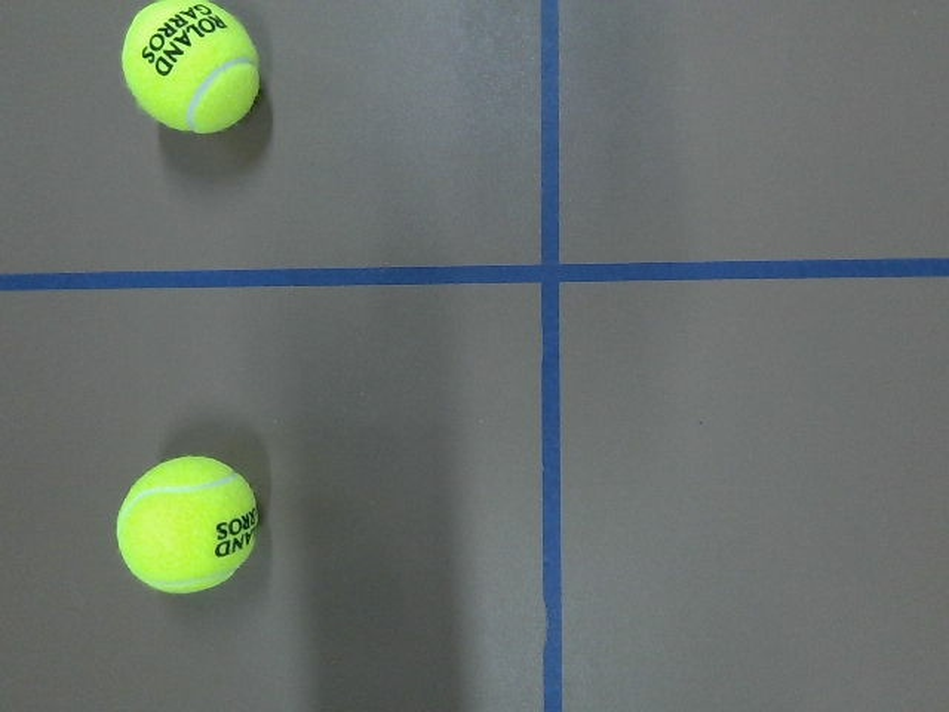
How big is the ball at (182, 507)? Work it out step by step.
Real span ≈ 6.6 cm
Opposite edges: (170, 459), (202, 587)
Apparent span = √((202 - 170)² + (587 - 459)²) = 132 px
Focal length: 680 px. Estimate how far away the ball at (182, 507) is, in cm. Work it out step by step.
Depth = focal length · real span / apparent span = 680 · 6.6 / 132 = 34.0 cm
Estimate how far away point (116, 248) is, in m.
0.406
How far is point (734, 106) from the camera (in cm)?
38.5
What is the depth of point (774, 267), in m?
0.379
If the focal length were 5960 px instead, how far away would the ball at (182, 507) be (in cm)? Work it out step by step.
Depth = focal length · real span / apparent span = 5960 · 6.6 / 132 = 298.0 cm
